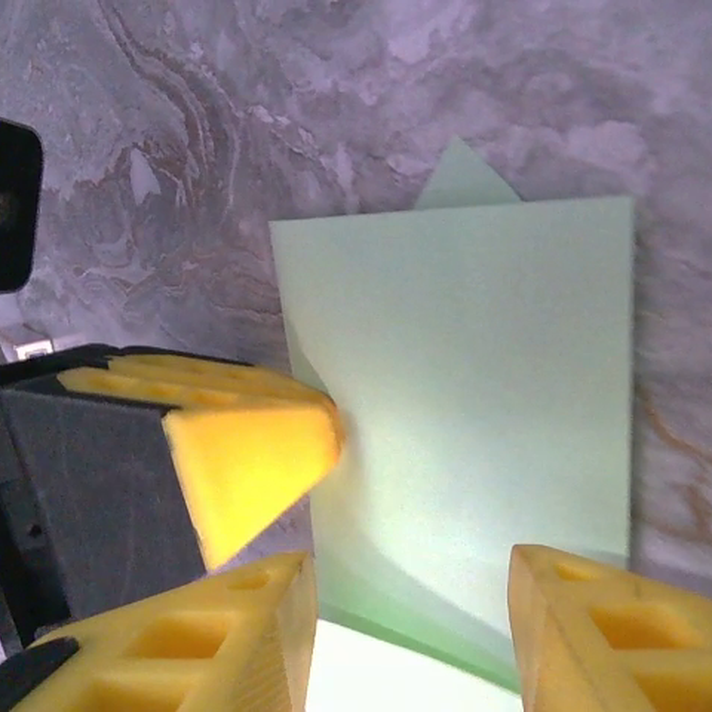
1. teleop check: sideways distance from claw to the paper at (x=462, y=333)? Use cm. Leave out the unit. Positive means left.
-1.0
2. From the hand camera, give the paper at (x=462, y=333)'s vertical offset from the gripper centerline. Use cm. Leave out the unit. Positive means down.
-2.6
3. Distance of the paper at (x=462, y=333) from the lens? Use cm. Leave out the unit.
11.6
